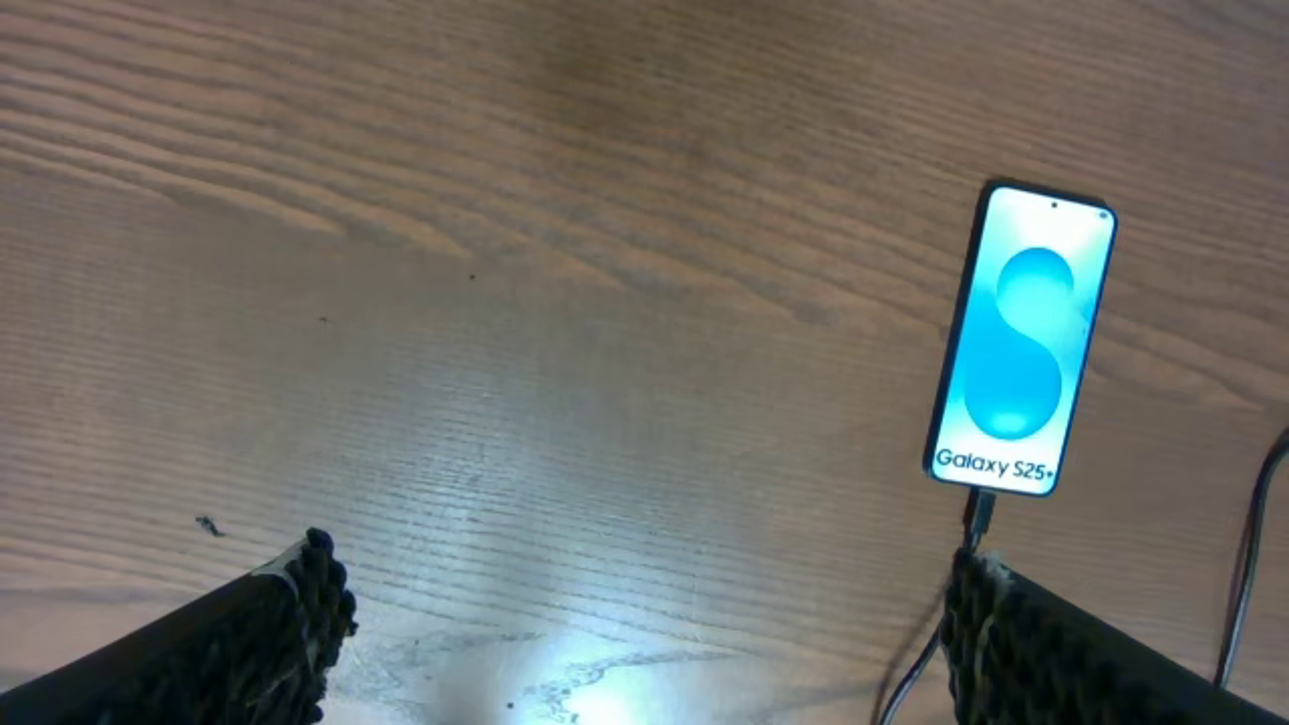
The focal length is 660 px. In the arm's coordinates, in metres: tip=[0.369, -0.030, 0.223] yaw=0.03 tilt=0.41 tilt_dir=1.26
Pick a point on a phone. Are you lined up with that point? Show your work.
Phone: at (1036, 268)
Where the gripper would land: (579, 400)
Error right in the image ≈ 0.234 m
Error up in the image ≈ 0.069 m
Image right, in the arm's axes = (cos(yaw), sin(yaw)) = (cos(0.03), sin(0.03)) = (1.000, 0.030)
Image up, in the arm's axes = (-sin(yaw), cos(yaw)) = (-0.030, 1.000)
Move = error right × image right + error up × image up = 0.234 × (1.000, 0.030) + 0.069 × (-0.030, 1.000) = (0.232, 0.076) m
New position = tip + move = (0.369, -0.030) + (0.232, 0.076) = (0.601, 0.046) m
Length of the move = √(0.232² + 0.076²) = 0.244 m
Lined up (within 0.02 m)? 0.244 ≥ 0.02, so no
